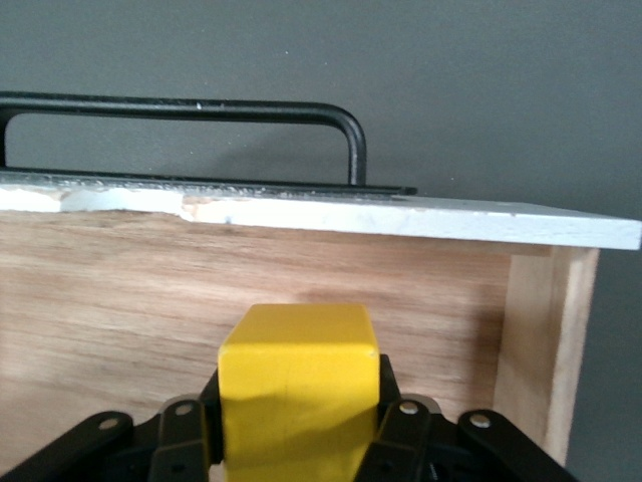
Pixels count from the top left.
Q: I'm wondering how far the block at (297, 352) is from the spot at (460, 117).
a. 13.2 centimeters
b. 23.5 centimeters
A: b. 23.5 centimeters
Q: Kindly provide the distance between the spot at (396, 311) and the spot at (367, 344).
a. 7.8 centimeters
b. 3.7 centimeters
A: a. 7.8 centimeters
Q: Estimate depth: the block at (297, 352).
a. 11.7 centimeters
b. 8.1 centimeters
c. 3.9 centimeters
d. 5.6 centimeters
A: a. 11.7 centimeters
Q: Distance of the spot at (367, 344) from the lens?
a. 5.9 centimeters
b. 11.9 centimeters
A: b. 11.9 centimeters
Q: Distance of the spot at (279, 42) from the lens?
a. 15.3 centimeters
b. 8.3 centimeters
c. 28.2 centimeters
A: c. 28.2 centimeters
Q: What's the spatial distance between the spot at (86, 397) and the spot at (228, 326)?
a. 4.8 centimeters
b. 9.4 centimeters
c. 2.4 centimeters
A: b. 9.4 centimeters
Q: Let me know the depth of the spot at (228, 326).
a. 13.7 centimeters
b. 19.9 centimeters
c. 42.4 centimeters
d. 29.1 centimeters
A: b. 19.9 centimeters
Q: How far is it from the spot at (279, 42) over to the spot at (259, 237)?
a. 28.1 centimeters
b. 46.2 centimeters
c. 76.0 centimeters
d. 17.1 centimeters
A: d. 17.1 centimeters
